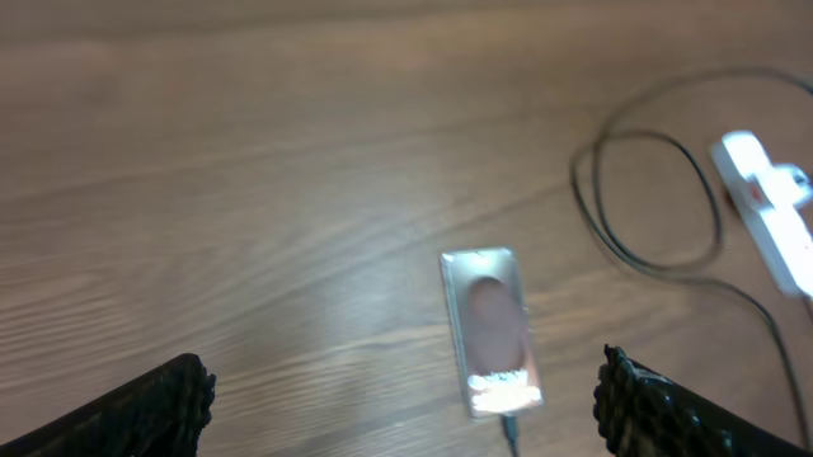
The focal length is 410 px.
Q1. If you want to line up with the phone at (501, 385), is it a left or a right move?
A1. That's right.

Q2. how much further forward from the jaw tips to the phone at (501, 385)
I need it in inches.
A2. Around 8.9in forward.

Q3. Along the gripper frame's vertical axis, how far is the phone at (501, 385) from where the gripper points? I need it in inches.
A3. Move the gripper 9.6in down.

